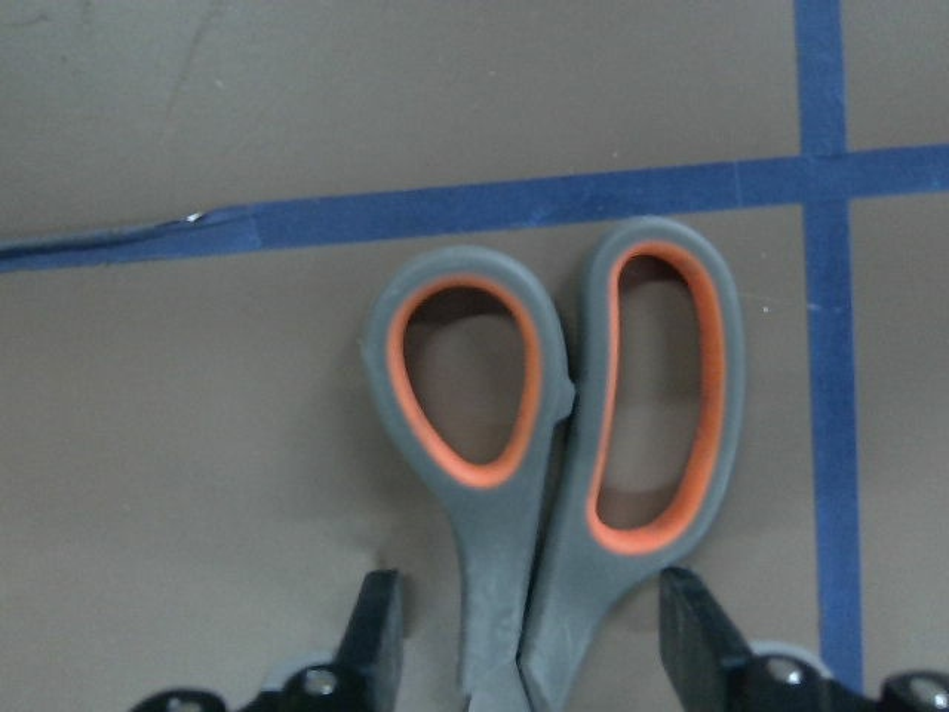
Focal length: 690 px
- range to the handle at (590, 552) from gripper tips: 0.028 m.
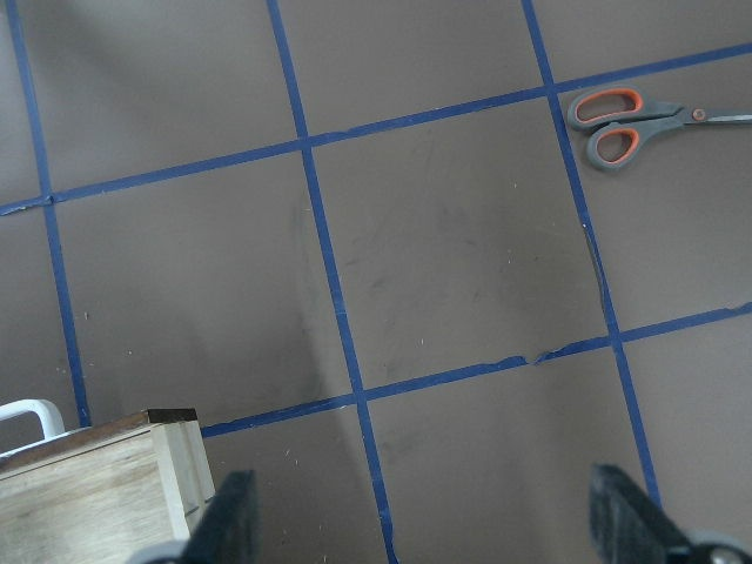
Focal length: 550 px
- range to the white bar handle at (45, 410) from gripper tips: 0.301 m.
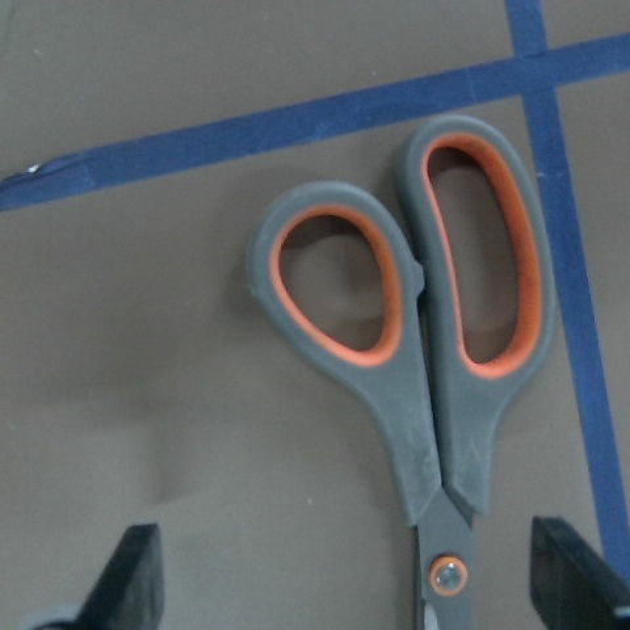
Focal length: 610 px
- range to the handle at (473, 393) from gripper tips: 0.051 m.
